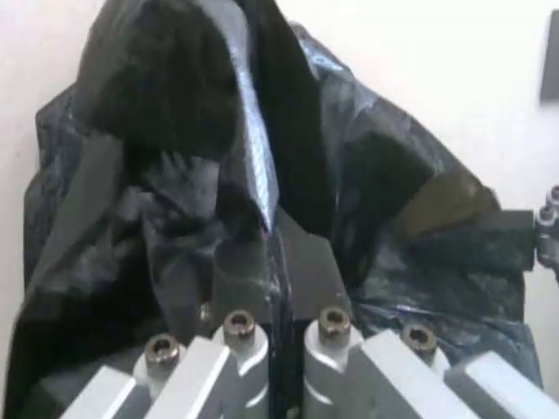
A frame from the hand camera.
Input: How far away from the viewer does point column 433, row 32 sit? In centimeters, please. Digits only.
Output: 45.2
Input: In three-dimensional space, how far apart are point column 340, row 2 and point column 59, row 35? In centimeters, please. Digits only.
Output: 25.3
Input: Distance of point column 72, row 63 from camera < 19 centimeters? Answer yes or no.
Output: No.
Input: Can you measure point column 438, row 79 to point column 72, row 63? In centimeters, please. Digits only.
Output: 38.2
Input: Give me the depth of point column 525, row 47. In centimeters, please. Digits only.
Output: 52.5
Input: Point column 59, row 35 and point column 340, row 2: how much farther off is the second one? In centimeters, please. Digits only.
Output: 11.6
